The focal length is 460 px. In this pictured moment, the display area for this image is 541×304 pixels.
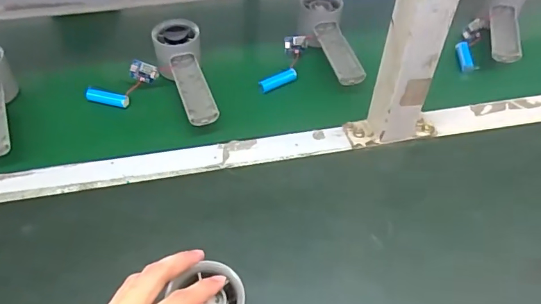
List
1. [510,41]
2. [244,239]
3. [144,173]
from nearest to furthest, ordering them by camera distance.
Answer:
[244,239] → [144,173] → [510,41]

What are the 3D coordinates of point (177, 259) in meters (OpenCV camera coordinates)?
(-0.068, 0.079, 0.332)

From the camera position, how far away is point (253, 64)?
1.214 m

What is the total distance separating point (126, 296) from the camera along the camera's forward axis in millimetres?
300

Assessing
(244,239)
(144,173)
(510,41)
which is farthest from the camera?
(510,41)

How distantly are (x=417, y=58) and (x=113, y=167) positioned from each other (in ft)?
1.058

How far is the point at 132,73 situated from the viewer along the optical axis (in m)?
0.542

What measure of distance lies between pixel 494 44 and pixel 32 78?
118.8cm

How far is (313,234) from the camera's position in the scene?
1.419 feet

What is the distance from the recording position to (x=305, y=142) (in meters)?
0.509

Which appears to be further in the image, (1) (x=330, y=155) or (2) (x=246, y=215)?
(1) (x=330, y=155)

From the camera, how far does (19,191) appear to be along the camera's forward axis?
1.455ft

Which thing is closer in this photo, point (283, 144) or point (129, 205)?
point (129, 205)

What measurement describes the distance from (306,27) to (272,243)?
32.0 cm

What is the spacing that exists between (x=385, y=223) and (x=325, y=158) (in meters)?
0.093

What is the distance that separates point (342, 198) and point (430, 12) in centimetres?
18.6

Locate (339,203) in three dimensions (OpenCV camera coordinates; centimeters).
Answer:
(6.7, 5.0, 45.3)

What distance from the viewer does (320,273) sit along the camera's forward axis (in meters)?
0.406

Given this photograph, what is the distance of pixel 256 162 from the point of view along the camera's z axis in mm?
486

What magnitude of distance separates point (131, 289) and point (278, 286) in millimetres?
135

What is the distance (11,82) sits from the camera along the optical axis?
20.95 inches

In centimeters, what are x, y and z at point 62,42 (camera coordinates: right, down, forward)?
(-61.5, -32.4, 133.7)

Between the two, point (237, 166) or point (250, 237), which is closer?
point (250, 237)
